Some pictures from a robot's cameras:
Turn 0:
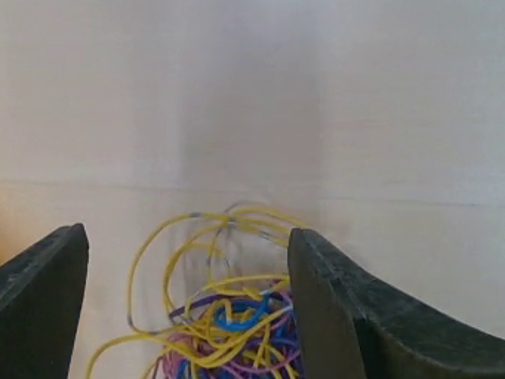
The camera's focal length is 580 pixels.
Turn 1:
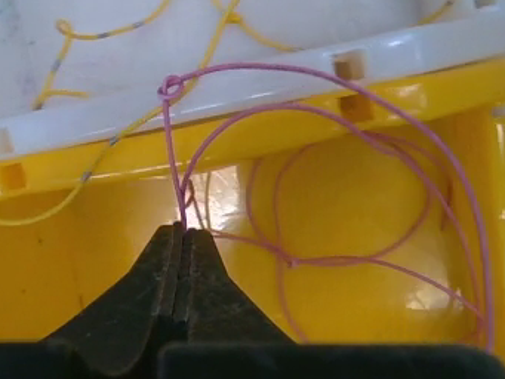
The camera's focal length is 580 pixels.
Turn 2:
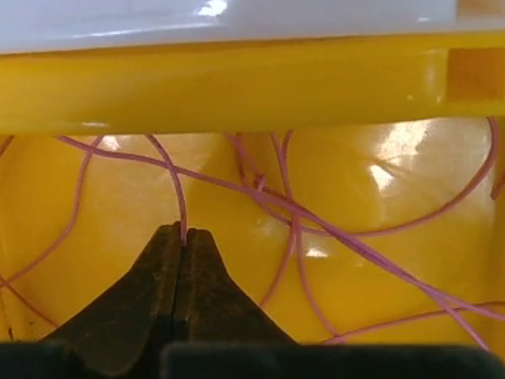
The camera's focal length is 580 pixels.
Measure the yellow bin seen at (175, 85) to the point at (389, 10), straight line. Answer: 27 mm.
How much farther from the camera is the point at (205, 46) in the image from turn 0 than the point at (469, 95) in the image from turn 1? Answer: 66 mm.
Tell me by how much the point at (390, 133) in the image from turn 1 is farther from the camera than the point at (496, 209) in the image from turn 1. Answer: 36 mm.
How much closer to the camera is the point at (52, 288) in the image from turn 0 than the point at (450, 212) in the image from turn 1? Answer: 91 mm.
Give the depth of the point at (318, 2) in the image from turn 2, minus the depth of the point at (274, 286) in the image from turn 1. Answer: -155 mm.
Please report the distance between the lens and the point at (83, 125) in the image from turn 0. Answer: 223 mm.
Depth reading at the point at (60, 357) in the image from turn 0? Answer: 121 mm.
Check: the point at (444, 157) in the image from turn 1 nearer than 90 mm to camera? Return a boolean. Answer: False
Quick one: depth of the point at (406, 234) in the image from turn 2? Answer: 159 mm.
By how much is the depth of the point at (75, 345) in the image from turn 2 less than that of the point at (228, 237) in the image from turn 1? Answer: 143 mm.
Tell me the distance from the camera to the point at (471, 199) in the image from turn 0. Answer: 204 mm.
